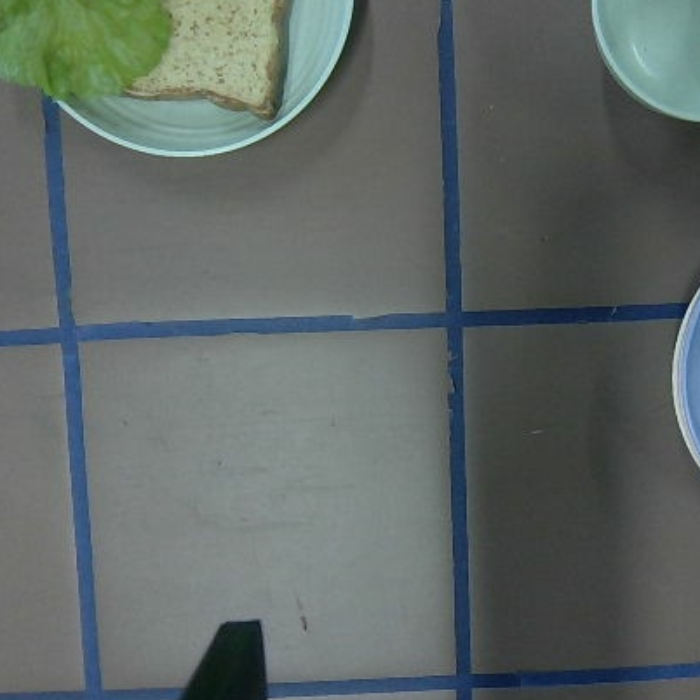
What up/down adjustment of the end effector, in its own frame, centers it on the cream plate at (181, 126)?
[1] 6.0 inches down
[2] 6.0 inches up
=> 2
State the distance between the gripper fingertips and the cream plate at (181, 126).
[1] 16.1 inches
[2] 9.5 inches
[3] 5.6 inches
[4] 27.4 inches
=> 1
